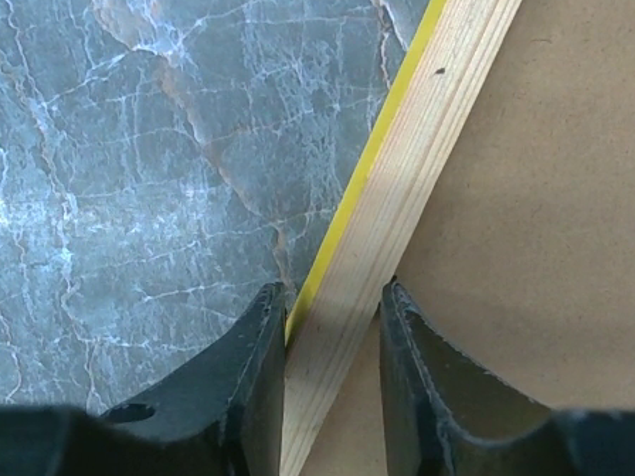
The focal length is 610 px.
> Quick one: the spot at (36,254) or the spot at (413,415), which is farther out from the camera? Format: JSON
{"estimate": "spot at (36,254)"}
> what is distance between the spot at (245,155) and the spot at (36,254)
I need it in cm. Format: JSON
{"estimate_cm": 5.9}
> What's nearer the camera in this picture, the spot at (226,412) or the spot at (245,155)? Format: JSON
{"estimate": "spot at (226,412)"}
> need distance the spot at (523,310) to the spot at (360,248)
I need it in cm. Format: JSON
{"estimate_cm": 4.7}
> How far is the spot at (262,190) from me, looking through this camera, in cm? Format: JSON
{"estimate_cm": 15.5}
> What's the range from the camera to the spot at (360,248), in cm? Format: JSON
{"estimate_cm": 14.5}
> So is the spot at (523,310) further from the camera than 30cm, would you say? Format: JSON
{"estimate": false}
